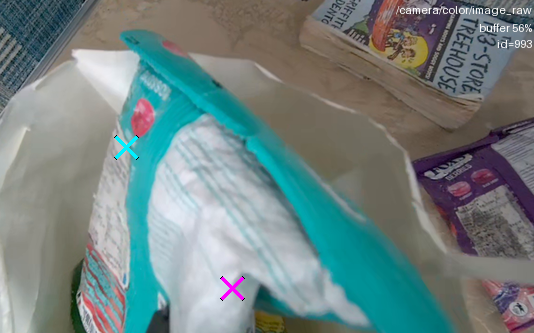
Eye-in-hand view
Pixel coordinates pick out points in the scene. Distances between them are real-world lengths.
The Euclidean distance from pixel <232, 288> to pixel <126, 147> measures 0.064 m.
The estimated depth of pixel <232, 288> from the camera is 0.067 m.
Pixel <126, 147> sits 0.105 m from the camera.
